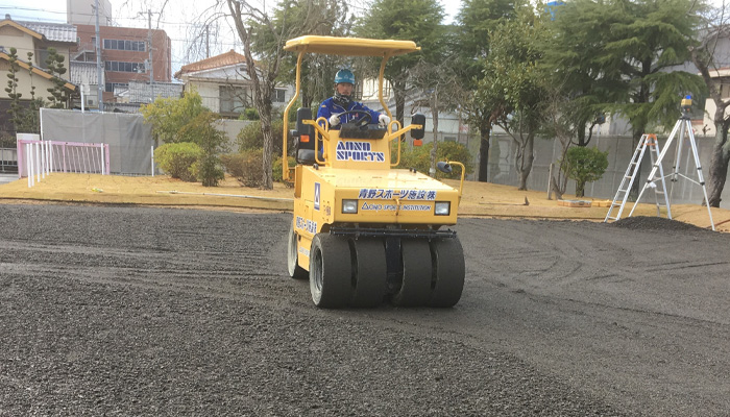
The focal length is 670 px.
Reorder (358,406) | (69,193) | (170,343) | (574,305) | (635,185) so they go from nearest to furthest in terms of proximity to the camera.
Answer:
(358,406) < (170,343) < (574,305) < (69,193) < (635,185)

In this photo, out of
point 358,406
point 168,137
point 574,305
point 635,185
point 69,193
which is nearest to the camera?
point 358,406

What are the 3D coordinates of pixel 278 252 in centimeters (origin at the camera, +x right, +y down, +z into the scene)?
(-133, 68, 1031)

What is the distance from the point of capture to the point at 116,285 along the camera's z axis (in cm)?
745

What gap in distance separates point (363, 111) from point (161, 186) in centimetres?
1310

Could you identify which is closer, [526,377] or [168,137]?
[526,377]

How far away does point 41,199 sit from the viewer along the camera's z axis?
1491 cm

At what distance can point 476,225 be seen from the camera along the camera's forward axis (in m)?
14.3

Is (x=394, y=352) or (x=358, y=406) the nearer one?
(x=358, y=406)

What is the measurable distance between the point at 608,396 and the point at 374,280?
2.56m

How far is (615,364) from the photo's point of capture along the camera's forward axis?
542cm

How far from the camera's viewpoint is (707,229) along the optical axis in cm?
1491

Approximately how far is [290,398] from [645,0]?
19309 millimetres

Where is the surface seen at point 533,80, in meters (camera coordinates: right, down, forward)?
(5.45, -4.13, 21.62)

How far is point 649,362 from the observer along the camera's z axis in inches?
219

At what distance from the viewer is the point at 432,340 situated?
18.9 ft

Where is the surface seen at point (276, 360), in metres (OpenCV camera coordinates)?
(-0.67, 1.16, 5.09)

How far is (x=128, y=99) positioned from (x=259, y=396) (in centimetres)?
5682

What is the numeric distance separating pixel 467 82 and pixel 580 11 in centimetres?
696

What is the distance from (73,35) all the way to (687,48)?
41507 mm

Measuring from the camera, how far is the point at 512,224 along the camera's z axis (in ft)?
48.6

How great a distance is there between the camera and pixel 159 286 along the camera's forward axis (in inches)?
297

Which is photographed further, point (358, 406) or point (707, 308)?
point (707, 308)
